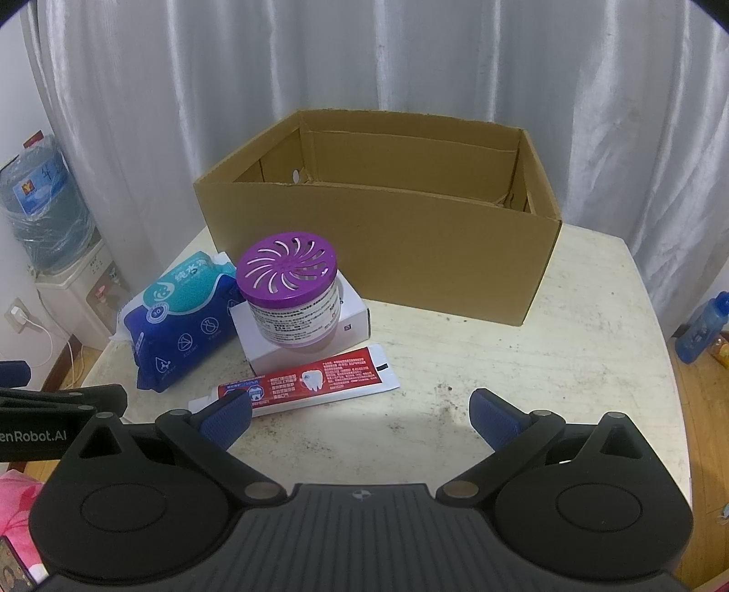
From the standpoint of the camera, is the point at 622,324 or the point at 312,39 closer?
the point at 622,324

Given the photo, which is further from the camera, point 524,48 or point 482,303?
point 524,48

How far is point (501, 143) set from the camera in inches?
14.12

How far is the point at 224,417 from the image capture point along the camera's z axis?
0.098m

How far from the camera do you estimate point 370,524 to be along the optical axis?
1.89 inches

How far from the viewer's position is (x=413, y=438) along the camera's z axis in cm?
22.4

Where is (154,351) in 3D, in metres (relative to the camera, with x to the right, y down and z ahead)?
(-0.156, 0.033, 0.228)

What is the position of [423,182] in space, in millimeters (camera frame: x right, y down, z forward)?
(87, -168, 430)

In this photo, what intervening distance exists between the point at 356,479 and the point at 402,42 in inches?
21.20

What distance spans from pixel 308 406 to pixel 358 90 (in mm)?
455

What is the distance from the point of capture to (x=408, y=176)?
0.430 metres

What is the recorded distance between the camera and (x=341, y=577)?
3.7 cm

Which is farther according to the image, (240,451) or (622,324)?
(622,324)

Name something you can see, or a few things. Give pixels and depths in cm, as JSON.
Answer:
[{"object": "stained off-white worktop", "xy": [546, 374], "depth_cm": 24.9}, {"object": "brown corrugated cardboard box", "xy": [378, 237], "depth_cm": 26.5}]

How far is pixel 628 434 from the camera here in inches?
2.52

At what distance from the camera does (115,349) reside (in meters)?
0.277

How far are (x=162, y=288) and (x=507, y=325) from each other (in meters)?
0.299

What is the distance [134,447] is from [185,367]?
0.209 m
